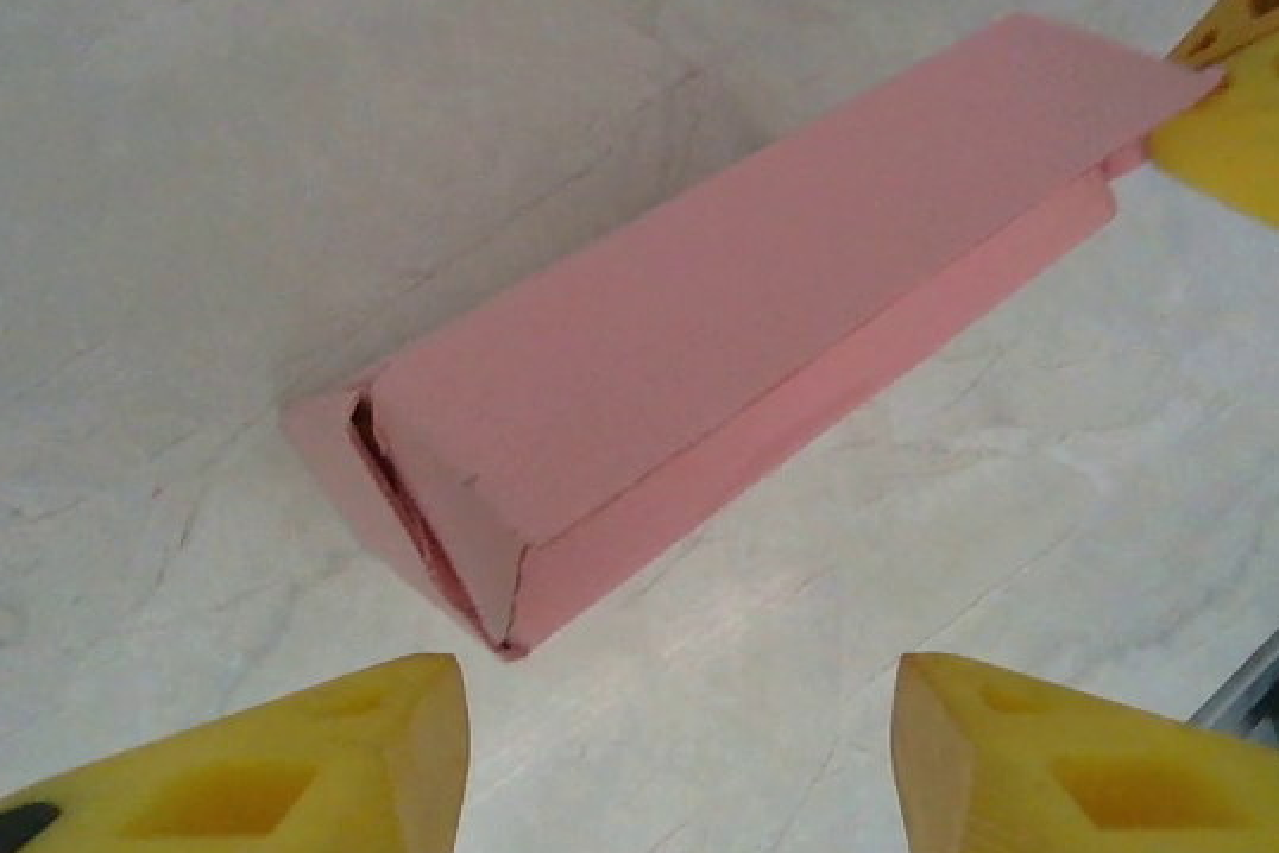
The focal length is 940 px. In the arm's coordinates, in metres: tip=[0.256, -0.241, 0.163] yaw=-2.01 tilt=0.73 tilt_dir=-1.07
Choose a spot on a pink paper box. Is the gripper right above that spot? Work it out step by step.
Pink paper box: at (524, 457)
Where the gripper would land: (392, 567)
Gap right in the picture ≈ -0.008 m (measured in the arm's xy plane; from this camera angle, the point appears right of the landing spot)
Gap up in the picture ≈ 0.025 m
Picture right, in the arm's axes = (cos(yaw), sin(yaw)) = (cos(-2.01), sin(-2.01)) = (-0.425, -0.905)
Picture up, in the arm's axes = (-sin(yaw), cos(yaw)) = (0.905, -0.425)
Move = gap right × picture right + gap up × picture up = -0.008 × (-0.425, -0.905) + 0.025 × (0.905, -0.425) = (0.026, -0.003) m
New position = tip + move = (0.256, -0.241) + (0.026, -0.003) = (0.282, -0.244) m
Distance to move = √(0.026² + (-0.003)²) = 0.026 m
Lined up (within 0.02 m)? 0.026 ≥ 0.02, so no
